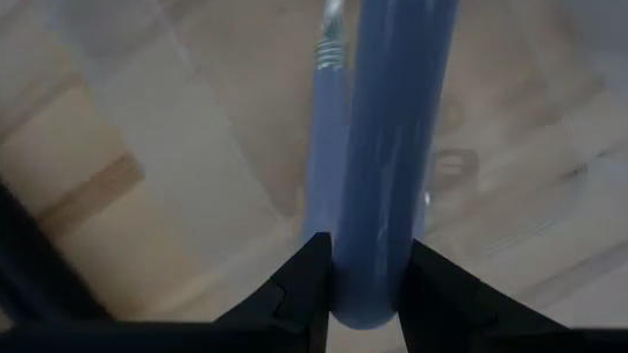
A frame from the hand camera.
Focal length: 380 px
From the lens, the lilac handle at [365, 296] is about 7.9 centimetres away.
The offset in depth of the point at [605, 266] relative to the lilac-handled spoon at [395, 151] is 7.8 centimetres.
Between the point at [262, 113] and the point at [359, 102], the more distant from the lens is the point at [262, 113].
Measured from the camera, the point at [443, 225] is 14.8 centimetres away.
The point at [1, 175] is at a depth of 16.0 centimetres.
The vector from the lilac handle at [365, 296] to the point at [443, 225] has a length of 8.0 centimetres.
The distance between the lens and the point at [311, 80] is 14.2 centimetres.
